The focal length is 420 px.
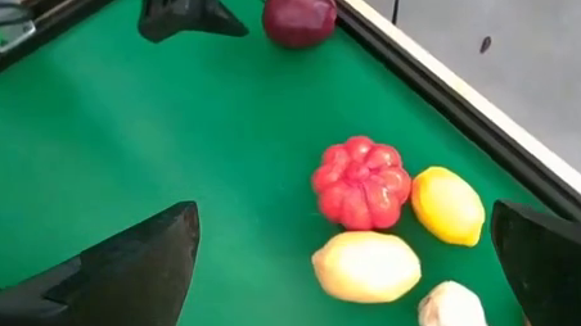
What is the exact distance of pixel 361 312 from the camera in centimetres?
34.4

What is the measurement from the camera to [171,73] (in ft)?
1.595

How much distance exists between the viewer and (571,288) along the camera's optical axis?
77 millimetres

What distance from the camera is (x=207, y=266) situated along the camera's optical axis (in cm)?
38.5

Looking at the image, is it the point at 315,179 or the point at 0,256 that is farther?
the point at 0,256

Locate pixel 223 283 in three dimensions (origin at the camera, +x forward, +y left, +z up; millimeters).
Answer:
(376, 59, -106)

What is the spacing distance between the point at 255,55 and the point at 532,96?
116.7 cm

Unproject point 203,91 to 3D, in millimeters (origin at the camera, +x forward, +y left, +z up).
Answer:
(467, 95, 79)

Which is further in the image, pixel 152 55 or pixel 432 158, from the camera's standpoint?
pixel 152 55

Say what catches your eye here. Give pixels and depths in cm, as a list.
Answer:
- red tomato [360, 184]: 32.9 cm

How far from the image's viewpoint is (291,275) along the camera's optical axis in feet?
1.205

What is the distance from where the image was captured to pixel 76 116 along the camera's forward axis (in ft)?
1.602

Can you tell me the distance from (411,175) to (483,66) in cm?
118.5

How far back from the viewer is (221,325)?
362 mm

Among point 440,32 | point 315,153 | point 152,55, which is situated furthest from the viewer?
point 440,32

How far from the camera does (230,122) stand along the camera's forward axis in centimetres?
44.3

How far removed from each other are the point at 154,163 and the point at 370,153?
0.753ft

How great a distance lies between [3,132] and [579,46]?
1587 mm
